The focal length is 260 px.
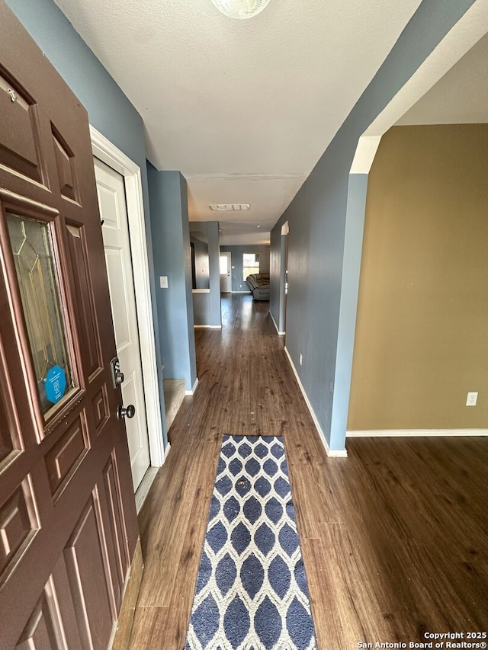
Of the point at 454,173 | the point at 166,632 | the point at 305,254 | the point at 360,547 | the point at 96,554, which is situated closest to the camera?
the point at 96,554

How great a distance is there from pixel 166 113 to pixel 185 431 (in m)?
2.40

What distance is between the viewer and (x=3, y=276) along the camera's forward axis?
0.53 metres

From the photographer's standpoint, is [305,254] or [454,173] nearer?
[454,173]

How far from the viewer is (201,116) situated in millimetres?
1624

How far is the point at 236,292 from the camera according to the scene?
1262 centimetres

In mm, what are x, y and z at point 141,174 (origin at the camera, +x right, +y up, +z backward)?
(-651, 959, -1633)

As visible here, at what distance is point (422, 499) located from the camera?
1654 millimetres

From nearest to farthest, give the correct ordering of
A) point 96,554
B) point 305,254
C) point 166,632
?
1. point 96,554
2. point 166,632
3. point 305,254

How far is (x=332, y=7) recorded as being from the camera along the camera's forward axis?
0.94m

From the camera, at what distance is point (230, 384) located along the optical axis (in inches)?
128

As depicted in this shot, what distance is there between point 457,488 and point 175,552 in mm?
1848

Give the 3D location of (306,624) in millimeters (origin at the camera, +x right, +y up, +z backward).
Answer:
(262, -1248, -1071)

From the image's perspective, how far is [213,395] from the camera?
9.80 feet

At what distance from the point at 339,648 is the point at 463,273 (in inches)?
92.7

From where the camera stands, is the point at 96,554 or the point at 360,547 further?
the point at 360,547

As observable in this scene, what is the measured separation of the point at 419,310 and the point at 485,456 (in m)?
1.24

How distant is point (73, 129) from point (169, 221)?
1.93 m

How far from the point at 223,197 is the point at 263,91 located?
220cm

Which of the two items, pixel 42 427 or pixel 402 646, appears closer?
pixel 42 427

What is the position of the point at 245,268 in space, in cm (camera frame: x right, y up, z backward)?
(5, 268, -1220)

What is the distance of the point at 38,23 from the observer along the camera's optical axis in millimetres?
856

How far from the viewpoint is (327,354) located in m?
2.13
